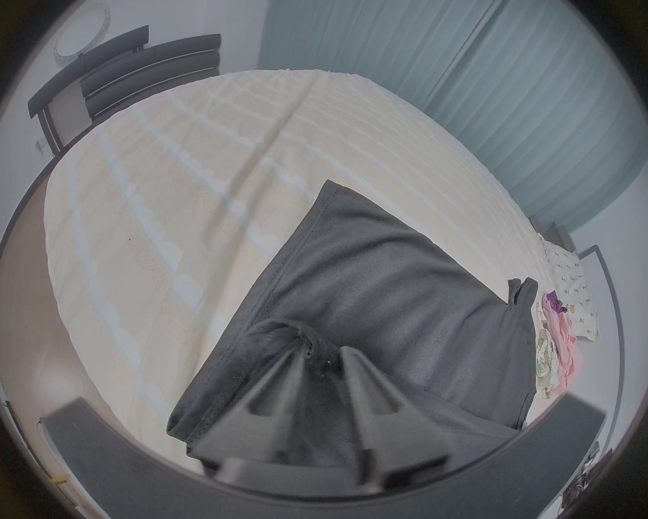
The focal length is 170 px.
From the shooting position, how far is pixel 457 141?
27.59 inches

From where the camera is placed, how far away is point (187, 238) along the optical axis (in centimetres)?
12.9

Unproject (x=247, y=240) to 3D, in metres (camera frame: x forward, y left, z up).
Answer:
(0.146, 0.066, 0.016)

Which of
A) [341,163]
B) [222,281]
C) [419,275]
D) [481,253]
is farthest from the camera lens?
[481,253]

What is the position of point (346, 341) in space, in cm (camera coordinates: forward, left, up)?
(12.9, -1.8, -6.3)

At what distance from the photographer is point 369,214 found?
0.184 metres

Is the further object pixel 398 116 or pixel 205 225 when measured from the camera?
pixel 398 116

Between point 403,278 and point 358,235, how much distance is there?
0.207 ft

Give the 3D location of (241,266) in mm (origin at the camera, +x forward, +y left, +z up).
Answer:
(136, 67, -6)

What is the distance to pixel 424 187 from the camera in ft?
0.917

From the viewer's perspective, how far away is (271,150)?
7.91 inches

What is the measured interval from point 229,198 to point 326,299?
0.435 feet

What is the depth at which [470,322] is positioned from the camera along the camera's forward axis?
177 mm

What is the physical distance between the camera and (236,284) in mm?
129

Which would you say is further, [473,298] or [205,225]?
[473,298]

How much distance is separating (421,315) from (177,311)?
214mm

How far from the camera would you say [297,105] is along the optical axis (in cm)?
28.7

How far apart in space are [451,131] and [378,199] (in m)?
1.396

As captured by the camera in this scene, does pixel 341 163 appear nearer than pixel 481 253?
Yes

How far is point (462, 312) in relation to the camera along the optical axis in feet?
0.578

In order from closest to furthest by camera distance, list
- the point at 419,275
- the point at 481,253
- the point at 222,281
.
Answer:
the point at 222,281, the point at 419,275, the point at 481,253

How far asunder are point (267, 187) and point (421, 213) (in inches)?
8.54

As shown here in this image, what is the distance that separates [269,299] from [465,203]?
45.3 cm
